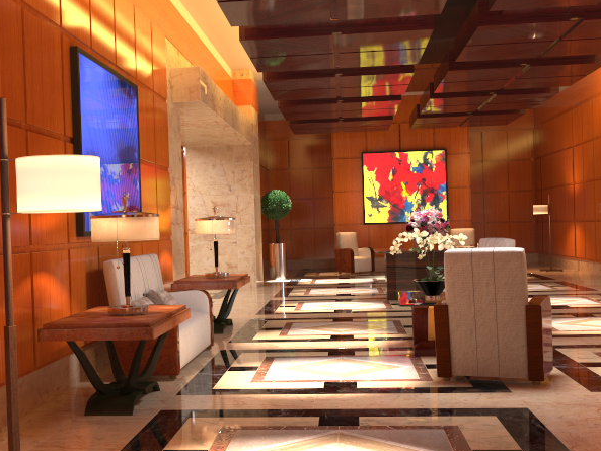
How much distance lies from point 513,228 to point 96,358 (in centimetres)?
1796

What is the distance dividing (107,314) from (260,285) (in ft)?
38.9

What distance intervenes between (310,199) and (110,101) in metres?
16.5

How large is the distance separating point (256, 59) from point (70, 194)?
28.1ft

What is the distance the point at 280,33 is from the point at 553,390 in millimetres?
5537

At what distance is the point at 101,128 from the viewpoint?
739cm

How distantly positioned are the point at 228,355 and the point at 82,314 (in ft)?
7.78

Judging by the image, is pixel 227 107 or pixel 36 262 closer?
pixel 36 262

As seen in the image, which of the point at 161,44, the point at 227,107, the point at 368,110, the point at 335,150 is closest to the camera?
the point at 161,44

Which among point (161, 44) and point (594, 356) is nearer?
point (594, 356)

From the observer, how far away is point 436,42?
15.4 meters

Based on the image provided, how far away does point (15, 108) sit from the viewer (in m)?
5.55

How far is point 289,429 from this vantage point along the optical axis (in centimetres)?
513

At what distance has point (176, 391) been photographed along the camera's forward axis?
6.37 m

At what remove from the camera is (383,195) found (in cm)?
2170

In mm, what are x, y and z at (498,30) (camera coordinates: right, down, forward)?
(2213, -2188, 10363)

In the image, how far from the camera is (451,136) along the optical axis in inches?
854

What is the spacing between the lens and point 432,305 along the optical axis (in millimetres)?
7345

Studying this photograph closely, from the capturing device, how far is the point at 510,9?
934 centimetres

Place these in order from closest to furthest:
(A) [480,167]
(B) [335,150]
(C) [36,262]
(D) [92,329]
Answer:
1. (D) [92,329]
2. (C) [36,262]
3. (B) [335,150]
4. (A) [480,167]

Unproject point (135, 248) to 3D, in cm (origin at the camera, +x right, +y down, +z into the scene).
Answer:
(-161, 23, 865)

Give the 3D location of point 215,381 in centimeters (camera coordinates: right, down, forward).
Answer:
(-65, 118, 676)

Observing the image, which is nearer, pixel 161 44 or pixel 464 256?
pixel 464 256
